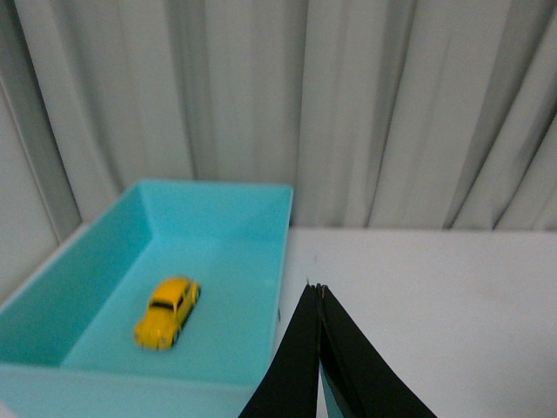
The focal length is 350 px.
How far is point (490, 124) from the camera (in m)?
0.492
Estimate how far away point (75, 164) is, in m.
0.543
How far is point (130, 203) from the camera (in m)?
0.500
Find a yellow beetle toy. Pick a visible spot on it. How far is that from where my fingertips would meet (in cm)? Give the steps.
Where the fingertips would meet: pixel (308, 287), depth ≈ 10.2 cm
Yellow beetle toy: pixel (167, 312), depth ≈ 38.7 cm
Forward = object depth − fingertip depth = 38.7 − 10.2 = 28.5 cm
Right of the fingertips ≈ -13.2 cm
Down from the fingertips ≈ 8.8 cm
Distance = √(forward² + right² + down²) = √(28.5² + (-13.2)² + 8.8²) = 32.6 cm
